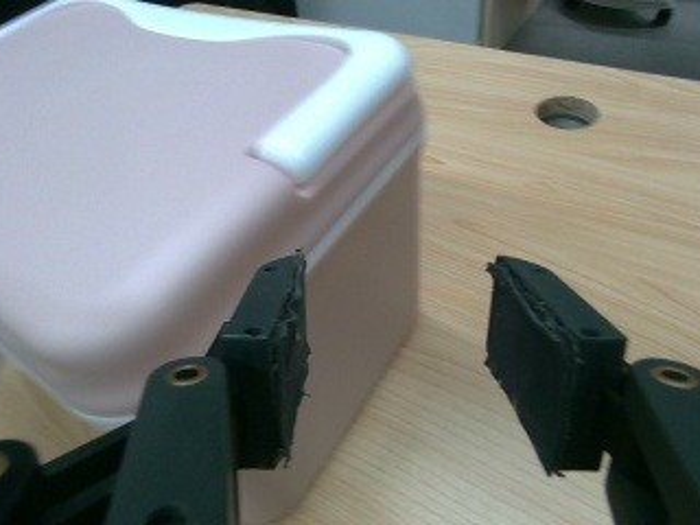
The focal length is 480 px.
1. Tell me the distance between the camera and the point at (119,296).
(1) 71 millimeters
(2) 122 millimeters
(2) 122 millimeters
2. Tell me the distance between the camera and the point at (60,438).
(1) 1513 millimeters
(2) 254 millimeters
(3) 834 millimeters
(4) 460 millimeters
(2) 254 millimeters
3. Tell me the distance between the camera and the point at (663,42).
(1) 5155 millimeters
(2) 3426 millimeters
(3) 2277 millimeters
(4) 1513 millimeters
(4) 1513 millimeters
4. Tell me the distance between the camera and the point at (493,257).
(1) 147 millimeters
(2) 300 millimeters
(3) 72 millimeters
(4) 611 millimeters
(2) 300 millimeters
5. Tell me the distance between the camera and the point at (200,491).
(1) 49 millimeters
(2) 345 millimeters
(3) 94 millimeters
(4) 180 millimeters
(1) 49 millimeters
